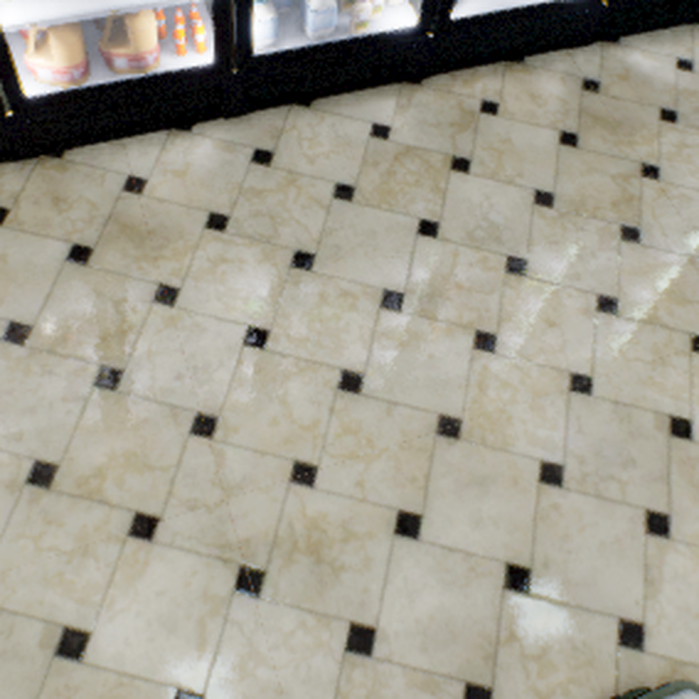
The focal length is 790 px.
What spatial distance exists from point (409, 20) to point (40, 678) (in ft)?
10.8

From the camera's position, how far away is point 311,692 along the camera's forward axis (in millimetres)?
2787

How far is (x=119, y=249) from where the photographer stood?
3478 mm

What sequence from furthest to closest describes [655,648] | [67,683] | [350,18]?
[350,18]
[655,648]
[67,683]

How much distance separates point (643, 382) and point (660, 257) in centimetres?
70

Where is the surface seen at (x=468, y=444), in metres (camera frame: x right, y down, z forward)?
(0.48, 0.37, 3.24)

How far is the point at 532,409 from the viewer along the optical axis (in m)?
3.34

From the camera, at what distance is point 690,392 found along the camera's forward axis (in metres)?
3.45

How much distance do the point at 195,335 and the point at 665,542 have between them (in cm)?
205

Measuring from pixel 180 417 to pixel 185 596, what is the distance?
2.23 ft

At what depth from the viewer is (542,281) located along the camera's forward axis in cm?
363

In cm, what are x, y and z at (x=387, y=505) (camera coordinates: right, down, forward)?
(15, 59, 310)

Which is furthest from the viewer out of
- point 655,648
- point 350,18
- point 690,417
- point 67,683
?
point 350,18

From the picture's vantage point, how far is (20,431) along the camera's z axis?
3.08 m

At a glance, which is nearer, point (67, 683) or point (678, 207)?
point (67, 683)

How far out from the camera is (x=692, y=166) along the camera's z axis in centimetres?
404

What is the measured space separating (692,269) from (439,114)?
4.81ft

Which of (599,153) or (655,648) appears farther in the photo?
(599,153)

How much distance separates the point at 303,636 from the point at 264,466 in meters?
0.63

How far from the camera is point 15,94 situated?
328 centimetres

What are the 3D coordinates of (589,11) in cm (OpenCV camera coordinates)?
(130, -184, 413)

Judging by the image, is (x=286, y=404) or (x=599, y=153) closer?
(x=286, y=404)

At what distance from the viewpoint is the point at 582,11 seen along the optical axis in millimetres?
4105
